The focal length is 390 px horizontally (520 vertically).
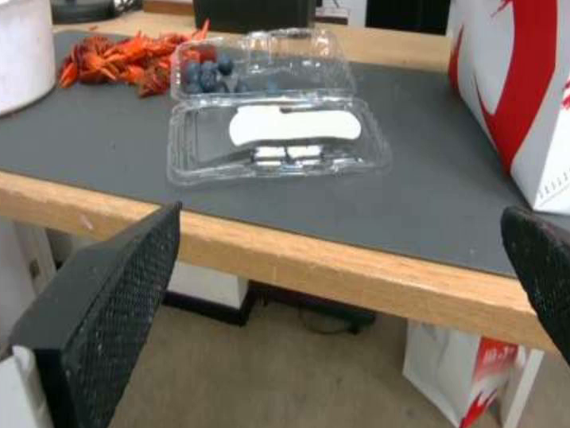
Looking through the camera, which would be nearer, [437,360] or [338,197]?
[338,197]

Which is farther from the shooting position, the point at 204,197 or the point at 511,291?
the point at 204,197

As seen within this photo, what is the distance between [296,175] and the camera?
13.35 inches

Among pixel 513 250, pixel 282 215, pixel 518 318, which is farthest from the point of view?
pixel 282 215

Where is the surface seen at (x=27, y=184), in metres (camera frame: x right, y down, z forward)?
(-0.215, -0.018, 0.333)

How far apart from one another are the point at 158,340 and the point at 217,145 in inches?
42.05

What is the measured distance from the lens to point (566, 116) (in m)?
0.270

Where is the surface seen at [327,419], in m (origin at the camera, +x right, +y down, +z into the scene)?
(0.122, 0.442, 1.109)

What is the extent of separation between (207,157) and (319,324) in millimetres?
1034

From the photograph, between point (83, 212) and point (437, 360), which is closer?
point (83, 212)

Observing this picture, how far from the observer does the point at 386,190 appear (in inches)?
12.79

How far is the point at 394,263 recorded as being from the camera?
0.858 feet

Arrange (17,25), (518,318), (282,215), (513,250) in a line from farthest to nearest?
(17,25) > (282,215) > (518,318) > (513,250)

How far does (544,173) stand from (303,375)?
100.3cm

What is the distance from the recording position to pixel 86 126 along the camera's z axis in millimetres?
417

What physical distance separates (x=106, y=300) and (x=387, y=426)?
3.763 ft

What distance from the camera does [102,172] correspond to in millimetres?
347

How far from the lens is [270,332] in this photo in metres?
1.297

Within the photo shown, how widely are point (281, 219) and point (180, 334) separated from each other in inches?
43.54

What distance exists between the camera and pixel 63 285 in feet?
0.255

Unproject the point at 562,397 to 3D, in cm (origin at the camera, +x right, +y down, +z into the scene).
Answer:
(82.2, 40.8, 109.8)

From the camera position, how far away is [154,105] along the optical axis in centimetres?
46.1

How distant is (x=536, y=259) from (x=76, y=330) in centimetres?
11.0
